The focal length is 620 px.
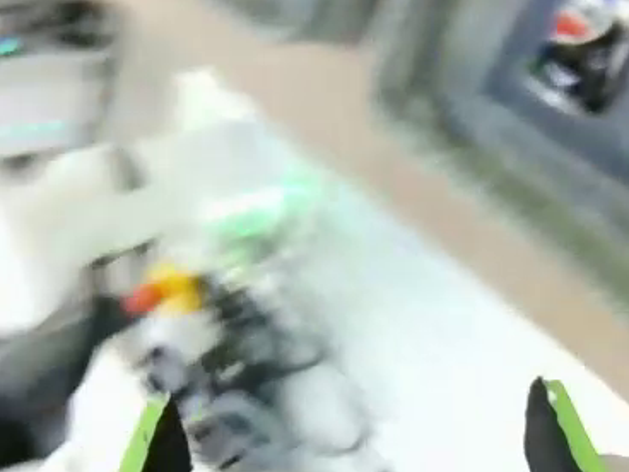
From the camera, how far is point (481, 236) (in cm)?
42.2

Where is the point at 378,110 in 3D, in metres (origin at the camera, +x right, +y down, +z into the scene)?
(0.037, -0.073, 0.359)

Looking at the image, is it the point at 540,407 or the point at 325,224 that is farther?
the point at 325,224

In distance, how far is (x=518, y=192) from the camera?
0.37 meters

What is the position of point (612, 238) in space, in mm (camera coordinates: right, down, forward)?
(179, 1, 347)

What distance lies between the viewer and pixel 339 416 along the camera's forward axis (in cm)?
77.4

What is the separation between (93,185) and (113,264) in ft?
0.29

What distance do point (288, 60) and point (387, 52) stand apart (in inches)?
6.77

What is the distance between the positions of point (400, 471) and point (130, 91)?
1.90 m

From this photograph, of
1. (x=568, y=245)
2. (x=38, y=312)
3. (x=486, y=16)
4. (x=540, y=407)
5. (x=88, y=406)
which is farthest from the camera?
(x=88, y=406)

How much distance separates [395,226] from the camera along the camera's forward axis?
0.65 m

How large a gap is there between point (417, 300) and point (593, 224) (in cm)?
31.3

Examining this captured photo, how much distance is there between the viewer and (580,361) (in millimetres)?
391

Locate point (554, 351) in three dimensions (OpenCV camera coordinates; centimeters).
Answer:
(22.6, 10.9, 55.5)

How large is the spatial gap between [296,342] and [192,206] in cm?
23.3

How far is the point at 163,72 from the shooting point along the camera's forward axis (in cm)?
208.0

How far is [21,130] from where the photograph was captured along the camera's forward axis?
2.32 metres

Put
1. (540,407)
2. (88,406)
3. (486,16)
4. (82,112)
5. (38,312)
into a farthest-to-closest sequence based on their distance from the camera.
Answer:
(82,112) > (88,406) > (38,312) > (486,16) > (540,407)

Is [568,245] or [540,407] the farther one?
[568,245]

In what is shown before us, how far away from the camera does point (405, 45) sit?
1.149 ft

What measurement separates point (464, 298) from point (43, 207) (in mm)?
409

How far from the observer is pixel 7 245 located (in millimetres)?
491

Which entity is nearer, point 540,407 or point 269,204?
point 540,407
